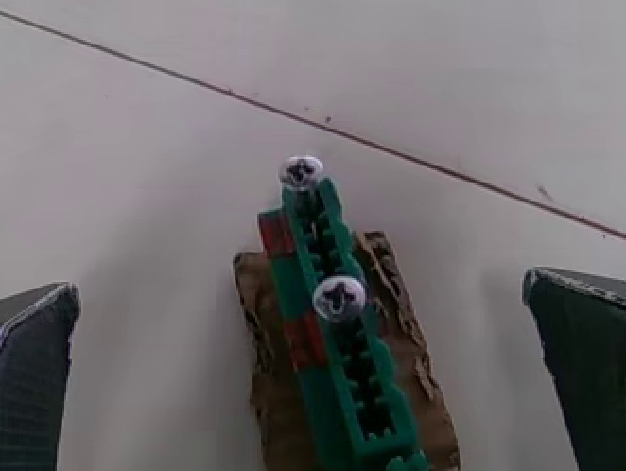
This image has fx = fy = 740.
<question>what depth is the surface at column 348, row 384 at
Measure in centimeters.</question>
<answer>I'd estimate 9.5 cm.</answer>
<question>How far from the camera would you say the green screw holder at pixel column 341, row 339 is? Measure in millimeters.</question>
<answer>About 98 mm.</answer>
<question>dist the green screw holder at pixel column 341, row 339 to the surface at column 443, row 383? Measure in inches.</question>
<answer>It comes to 1.1 in.</answer>
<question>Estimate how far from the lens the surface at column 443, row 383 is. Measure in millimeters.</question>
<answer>Looks like 117 mm.</answer>
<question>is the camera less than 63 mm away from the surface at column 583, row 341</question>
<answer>no</answer>
